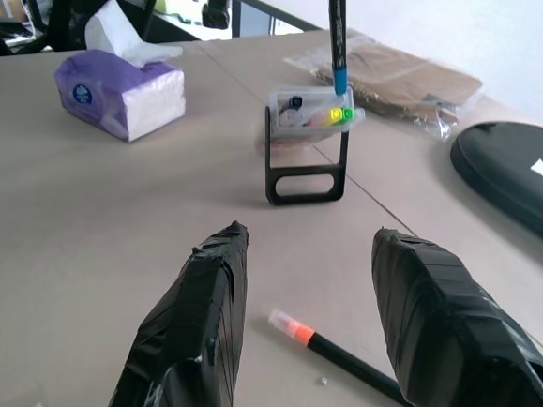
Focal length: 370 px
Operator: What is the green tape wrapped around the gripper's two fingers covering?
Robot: The wrapping is black, not green.
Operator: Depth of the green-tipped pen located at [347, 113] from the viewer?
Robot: 0.282 m
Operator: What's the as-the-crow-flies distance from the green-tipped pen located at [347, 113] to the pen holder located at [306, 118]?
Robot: 0.031 m
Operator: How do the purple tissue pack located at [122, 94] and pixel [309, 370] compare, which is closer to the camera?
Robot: Pixel [309, 370]
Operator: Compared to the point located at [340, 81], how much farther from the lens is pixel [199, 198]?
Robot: 0.055 m
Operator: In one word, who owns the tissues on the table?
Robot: Unknown
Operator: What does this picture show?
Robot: Two black-wrapped gripper fingers reach over a pale table holding a marker with an orange band, a black-framed holder with pens, a pack of tissues, a clear plastic bag with something brown inside, and a rounded black object.
